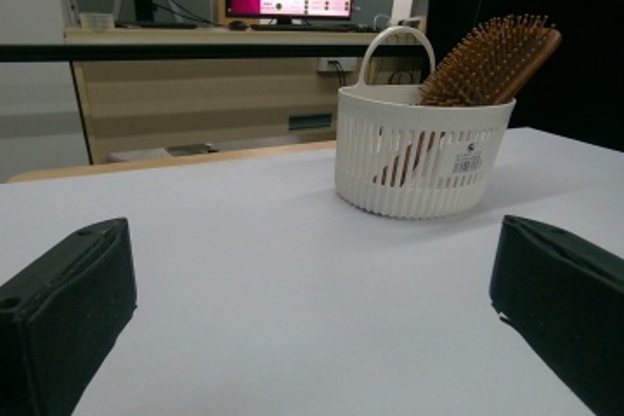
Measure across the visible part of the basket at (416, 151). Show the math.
Physical size: about 14.2 cm
Opposite edges: (339, 102), (494, 156)
Apparent size = sqrt((494 - 339)^2 + (156 - 102)^2) = 164 px
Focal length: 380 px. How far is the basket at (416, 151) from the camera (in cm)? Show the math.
Depth = focal length * physical size / apparent size = 380 * 14.2 / 164 = 32.9 cm
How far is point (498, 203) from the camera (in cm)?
37.4
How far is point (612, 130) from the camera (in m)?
0.841
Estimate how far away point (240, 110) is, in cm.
153.0
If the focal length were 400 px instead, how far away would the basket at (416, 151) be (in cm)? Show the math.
Depth = focal length * physical size / apparent size = 400 * 14.2 / 164 = 34.6 cm
